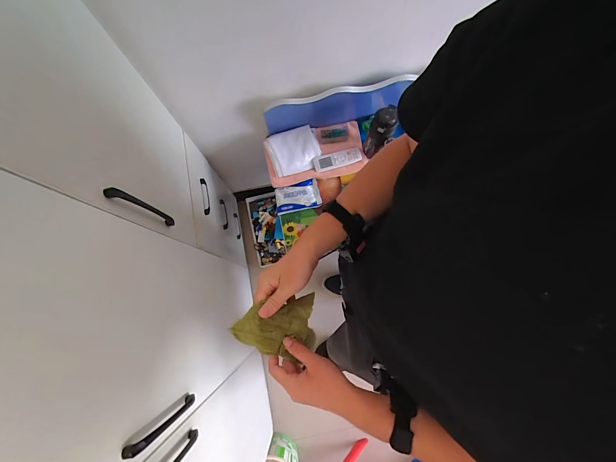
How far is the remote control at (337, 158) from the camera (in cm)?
100.2
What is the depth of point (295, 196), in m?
0.995
